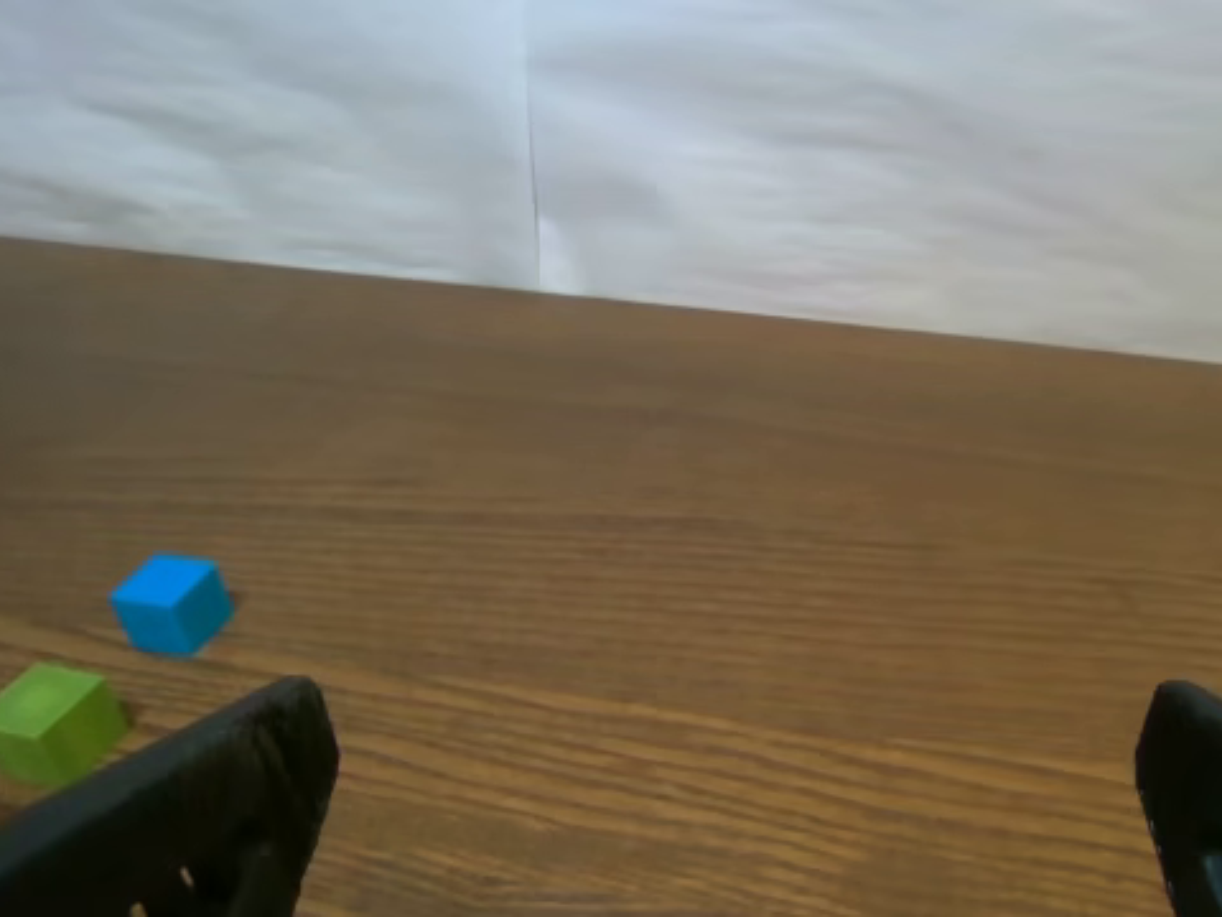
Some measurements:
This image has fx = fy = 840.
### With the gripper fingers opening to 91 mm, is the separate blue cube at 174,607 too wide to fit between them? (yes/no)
no

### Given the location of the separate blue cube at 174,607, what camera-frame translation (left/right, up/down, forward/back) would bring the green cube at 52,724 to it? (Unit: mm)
right by 2, up by 28 and forward by 53

